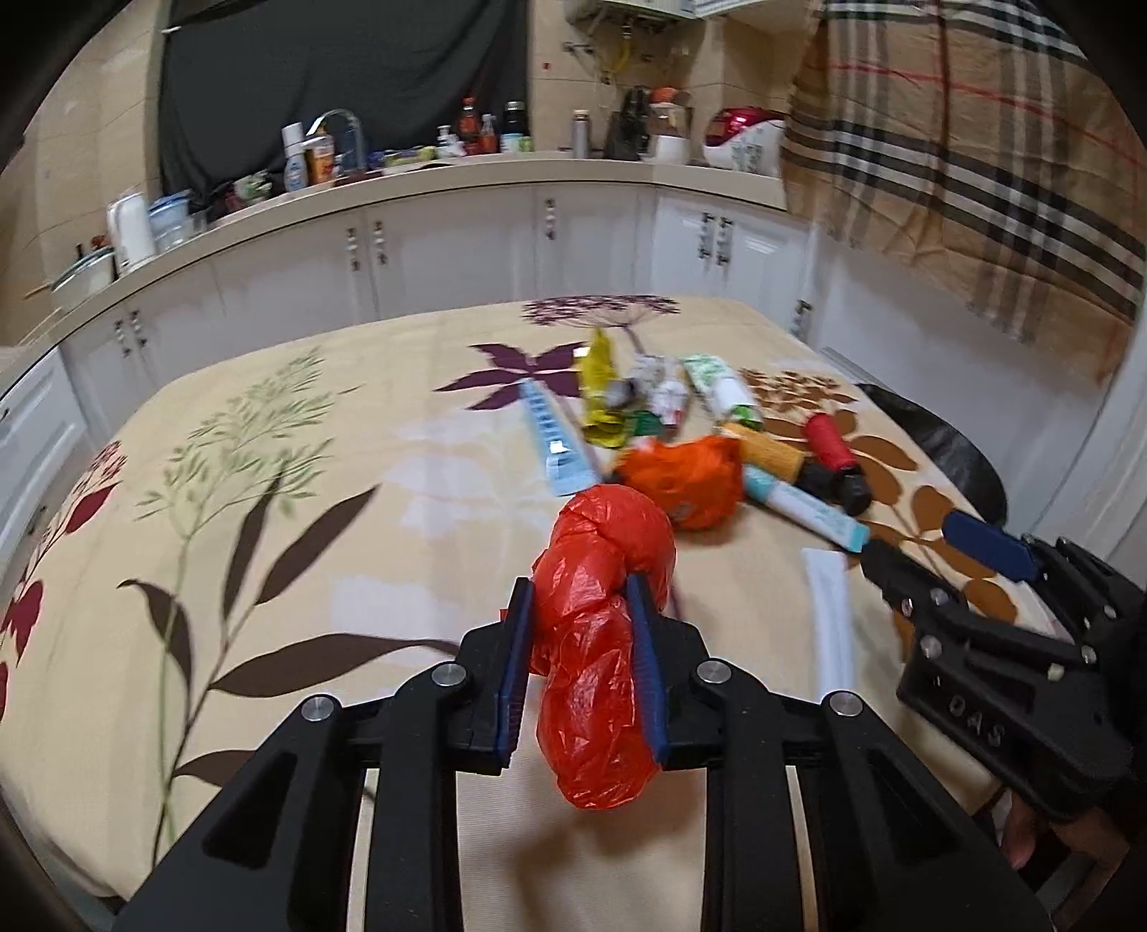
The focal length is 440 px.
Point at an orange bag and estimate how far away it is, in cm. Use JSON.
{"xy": [695, 480], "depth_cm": 18.2}
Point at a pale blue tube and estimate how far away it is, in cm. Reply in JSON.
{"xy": [798, 506], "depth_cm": 20.1}
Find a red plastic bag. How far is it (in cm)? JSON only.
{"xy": [607, 535], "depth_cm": 12.3}
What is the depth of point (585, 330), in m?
0.385
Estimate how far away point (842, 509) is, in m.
0.213
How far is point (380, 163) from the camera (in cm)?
111.5
